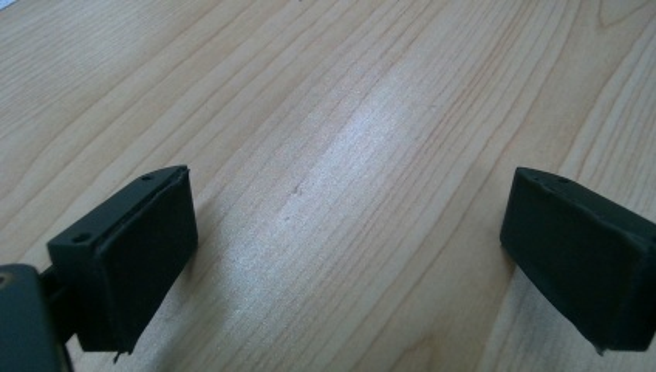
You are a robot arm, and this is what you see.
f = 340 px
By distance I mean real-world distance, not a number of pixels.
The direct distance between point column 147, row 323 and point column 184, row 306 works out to 2cm.
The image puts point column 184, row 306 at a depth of 9cm.
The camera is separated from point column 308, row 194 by 11cm.
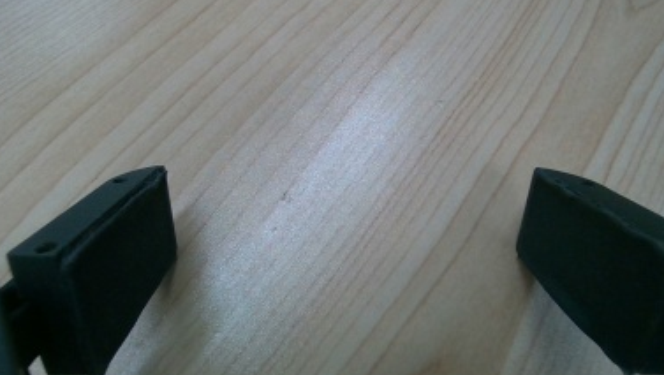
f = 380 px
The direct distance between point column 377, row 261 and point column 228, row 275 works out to 4cm.
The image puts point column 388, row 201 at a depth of 11cm.
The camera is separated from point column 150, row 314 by 9cm.
